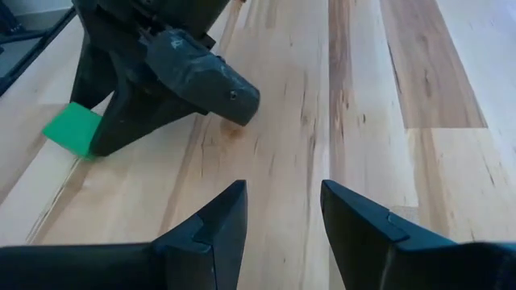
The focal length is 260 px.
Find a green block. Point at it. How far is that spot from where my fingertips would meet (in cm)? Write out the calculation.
Where the fingertips would meet: at (288, 191), depth ≈ 10.9 cm
Green block: at (70, 129), depth ≈ 18.0 cm
Ahead = object depth - fingertip depth = 18.0 - 10.9 = 7.1 cm
Right of the fingertips ≈ -14.4 cm
Down from the fingertips ≈ -3.0 cm
Straight-line distance = √(ahead² + right² + down²) = √(7.1² + (-14.4)² + (-3.0)²) = 16.3 cm
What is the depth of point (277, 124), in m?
0.17
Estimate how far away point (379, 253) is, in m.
0.06
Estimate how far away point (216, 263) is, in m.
0.06
